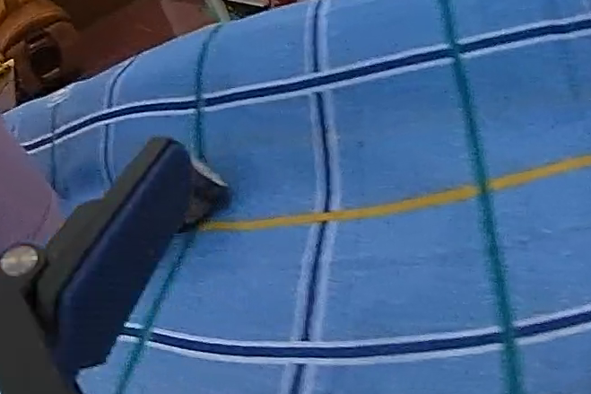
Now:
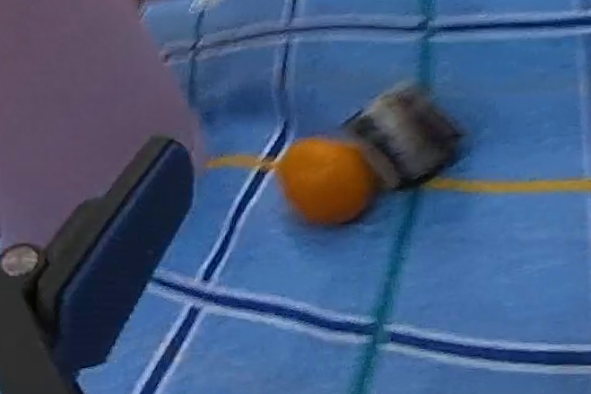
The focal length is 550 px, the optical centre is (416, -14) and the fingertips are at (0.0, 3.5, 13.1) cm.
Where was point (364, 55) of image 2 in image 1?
[157, 129]
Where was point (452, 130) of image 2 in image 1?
[211, 183]
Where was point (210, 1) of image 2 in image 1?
[60, 98]
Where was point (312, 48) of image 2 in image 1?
[123, 127]
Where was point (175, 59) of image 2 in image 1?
[41, 148]
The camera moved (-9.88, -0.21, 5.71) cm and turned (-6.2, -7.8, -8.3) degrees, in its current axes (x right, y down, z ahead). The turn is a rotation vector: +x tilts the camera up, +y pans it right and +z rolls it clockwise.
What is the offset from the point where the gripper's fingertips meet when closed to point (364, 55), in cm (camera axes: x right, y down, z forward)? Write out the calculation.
In image 1: (157, 129)
Lens distortion: too large to triangulate
Depth by eye ≈ 27.3 cm
Right of the camera = (x - centre x) × depth / focal length = (364 - 416) × 27.3 / 550 = -2.6 cm
Down from the camera = (y - centre y) × depth / focal length = (55 - (-14)) × 27.3 / 550 = 3.4 cm
From the fingertips = (right, down, depth) - fingertips = (-2.6, 3.4, 27.3) - (0.0, 3.5, 13.1) = (-2.6, -0.1, 14.2) cm
Would closing now pinch that exact spot? no
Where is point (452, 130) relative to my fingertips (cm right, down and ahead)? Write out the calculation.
In image 1: (211, 183)
Lens distortion: too large to triangulate
Depth by eye ≈ 22.0 cm
Right of the camera ≈ 1.5 cm
Down from the camera ≈ 5.9 cm
From the fingertips = (right, down, depth) - fingertips = (1.5, 5.9, 22.0) - (0.0, 3.5, 13.1) = (1.5, 2.4, 8.9) cm
Would closing now pinch that exact spot? no
